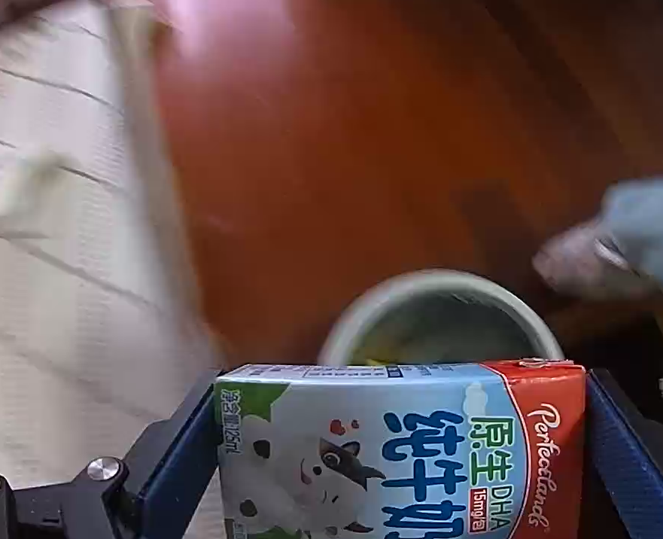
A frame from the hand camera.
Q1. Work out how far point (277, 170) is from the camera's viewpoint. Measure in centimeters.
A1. Estimated at 77.9 cm.

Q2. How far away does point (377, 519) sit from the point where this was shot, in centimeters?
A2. Maybe 9.6 cm.

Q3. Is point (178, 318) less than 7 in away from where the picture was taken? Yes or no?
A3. No.

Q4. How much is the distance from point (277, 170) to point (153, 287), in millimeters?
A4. Somewhere around 553 mm.

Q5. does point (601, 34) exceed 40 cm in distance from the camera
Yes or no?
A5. Yes.

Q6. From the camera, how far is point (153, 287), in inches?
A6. Somewhere near 10.1 in.

